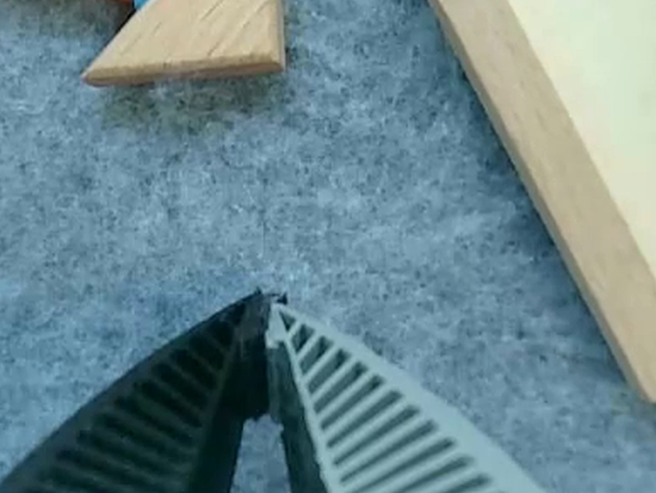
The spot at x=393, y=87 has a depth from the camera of 0.131 m.
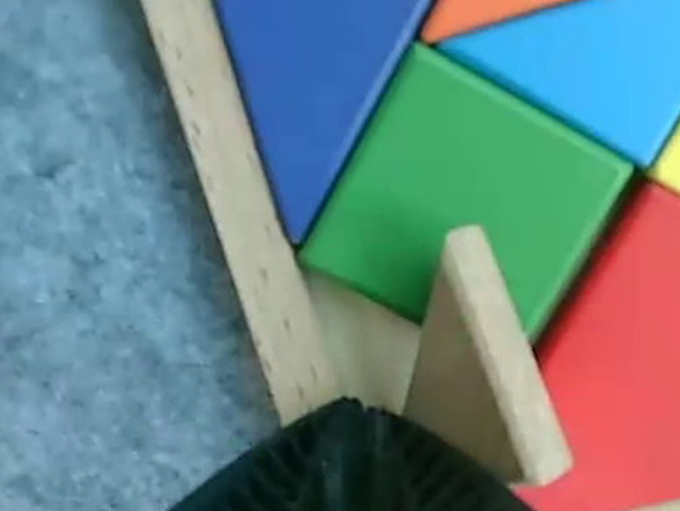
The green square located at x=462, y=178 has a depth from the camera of 0.109 m.
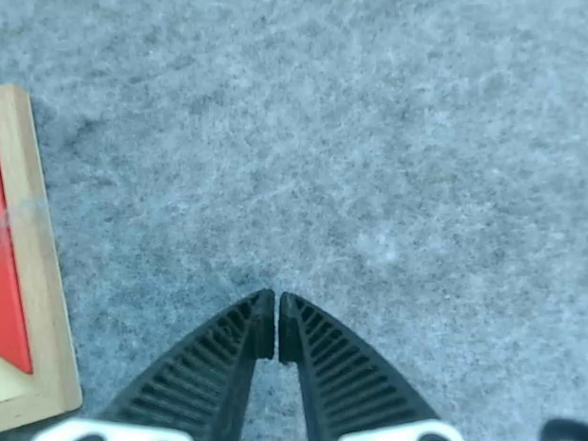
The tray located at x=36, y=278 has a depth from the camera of 0.144 m.
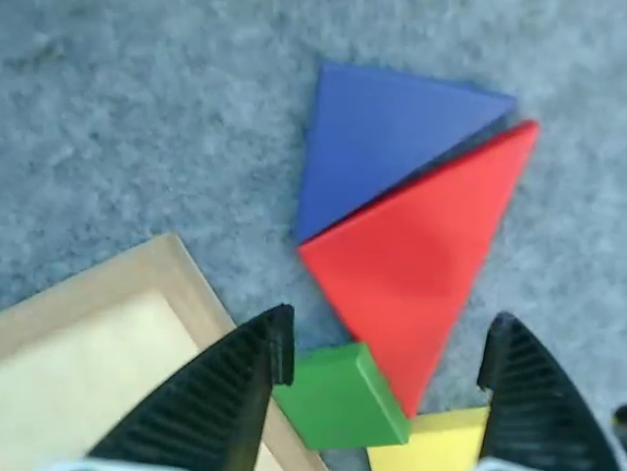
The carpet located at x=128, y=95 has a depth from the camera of 0.127 m.
